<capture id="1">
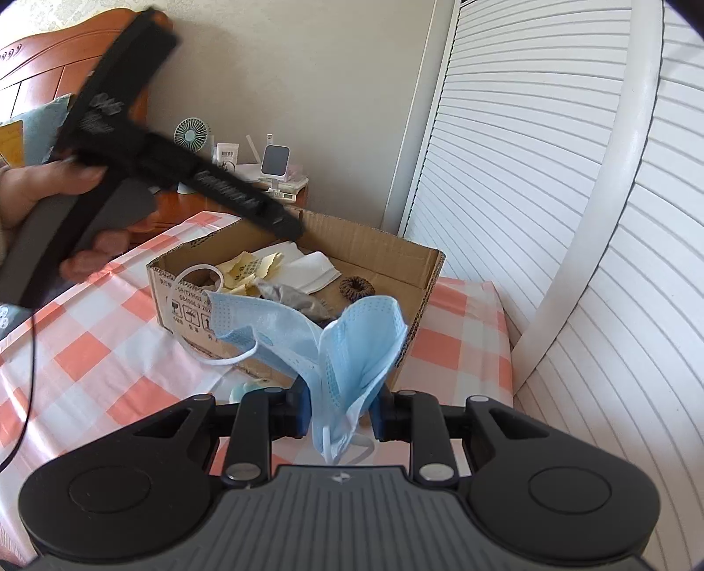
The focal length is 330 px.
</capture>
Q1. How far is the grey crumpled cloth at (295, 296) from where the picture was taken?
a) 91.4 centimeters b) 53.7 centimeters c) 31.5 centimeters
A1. c

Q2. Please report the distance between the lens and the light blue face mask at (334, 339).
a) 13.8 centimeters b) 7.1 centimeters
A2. a

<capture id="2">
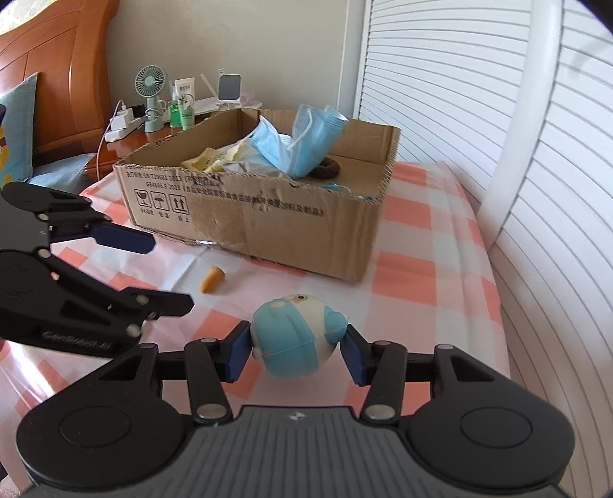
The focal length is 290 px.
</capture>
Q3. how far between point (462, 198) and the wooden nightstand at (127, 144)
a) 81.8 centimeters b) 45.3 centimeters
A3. a

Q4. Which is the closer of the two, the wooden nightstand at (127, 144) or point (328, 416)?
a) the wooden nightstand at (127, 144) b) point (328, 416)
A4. b

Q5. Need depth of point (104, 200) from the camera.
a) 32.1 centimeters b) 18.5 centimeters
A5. a

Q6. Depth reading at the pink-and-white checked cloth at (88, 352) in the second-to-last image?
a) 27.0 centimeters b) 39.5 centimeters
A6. a

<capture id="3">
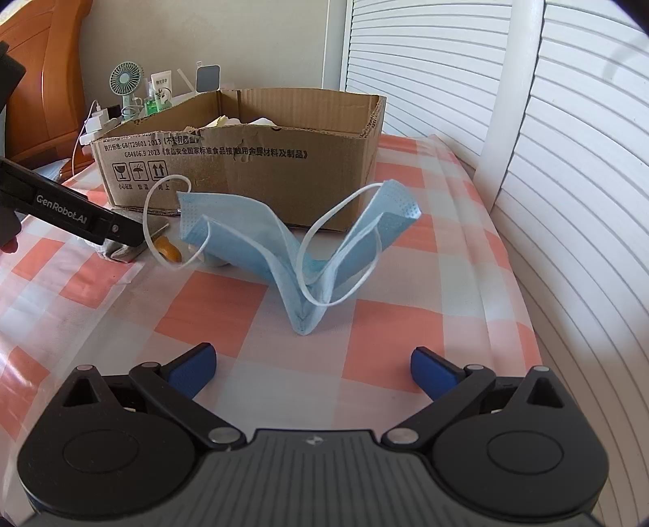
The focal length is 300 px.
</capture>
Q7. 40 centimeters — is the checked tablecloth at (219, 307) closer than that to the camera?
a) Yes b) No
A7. a

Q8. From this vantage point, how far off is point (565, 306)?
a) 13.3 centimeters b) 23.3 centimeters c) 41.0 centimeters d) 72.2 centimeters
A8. b

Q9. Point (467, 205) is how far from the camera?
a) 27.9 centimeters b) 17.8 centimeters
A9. a

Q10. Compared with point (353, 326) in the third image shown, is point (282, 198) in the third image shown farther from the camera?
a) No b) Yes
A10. b

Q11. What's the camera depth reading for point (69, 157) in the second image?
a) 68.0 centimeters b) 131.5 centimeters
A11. a

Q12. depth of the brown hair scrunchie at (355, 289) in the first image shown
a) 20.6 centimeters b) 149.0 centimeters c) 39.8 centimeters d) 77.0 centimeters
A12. c

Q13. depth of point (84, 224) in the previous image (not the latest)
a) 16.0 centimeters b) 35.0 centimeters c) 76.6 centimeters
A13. a

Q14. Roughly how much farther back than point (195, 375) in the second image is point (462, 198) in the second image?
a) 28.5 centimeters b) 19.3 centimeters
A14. a

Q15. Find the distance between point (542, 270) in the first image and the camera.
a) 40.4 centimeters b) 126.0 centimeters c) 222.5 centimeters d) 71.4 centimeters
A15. a

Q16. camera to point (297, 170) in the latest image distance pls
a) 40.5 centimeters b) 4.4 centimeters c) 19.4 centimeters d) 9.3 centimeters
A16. c

